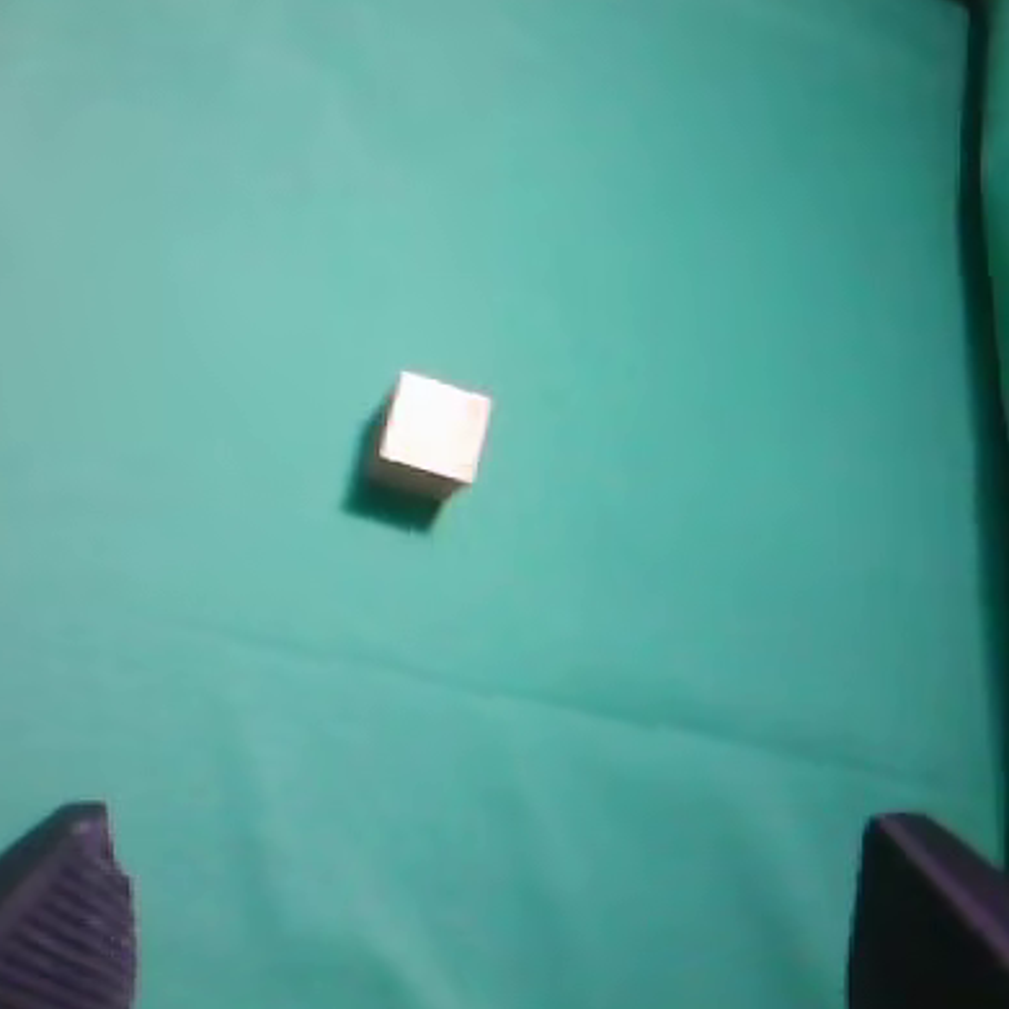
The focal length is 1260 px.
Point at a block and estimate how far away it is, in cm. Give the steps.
Pixel: (427, 455)
Edges: (414, 493), (449, 384)
Size in pixels = √((449 − 414)² + (493 − 384)²) = 114 px
True size ≈ 3.7 cm
Depth = focal length × true size / size in pixels = 1260 × 3.7 / 114 = 40.9 cm
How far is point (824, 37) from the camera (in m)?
0.524
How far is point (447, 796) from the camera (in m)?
0.401
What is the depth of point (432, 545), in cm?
41.9
